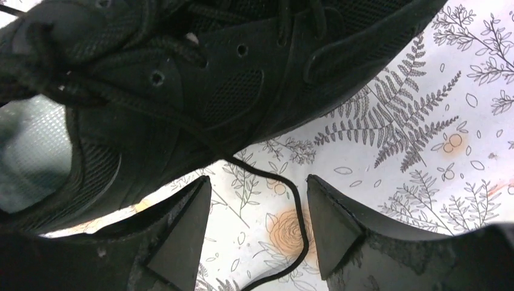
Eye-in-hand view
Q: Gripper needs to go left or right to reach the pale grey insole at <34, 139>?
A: Left
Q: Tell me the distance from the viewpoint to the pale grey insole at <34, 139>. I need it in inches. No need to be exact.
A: 4 in
